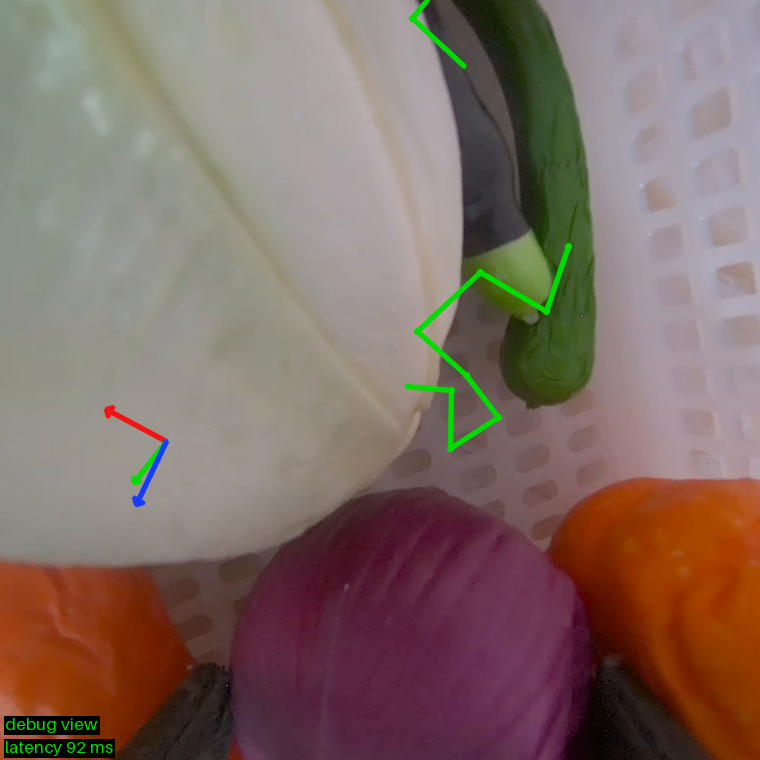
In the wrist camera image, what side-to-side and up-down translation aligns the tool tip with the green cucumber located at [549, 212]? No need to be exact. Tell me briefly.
Adjust 3 centimetres right and 7 centimetres up.
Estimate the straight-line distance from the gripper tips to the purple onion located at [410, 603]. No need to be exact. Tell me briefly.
Around 3 centimetres, I'd say.
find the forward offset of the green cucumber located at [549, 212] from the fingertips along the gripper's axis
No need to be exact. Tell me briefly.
Estimated 6 centimetres.
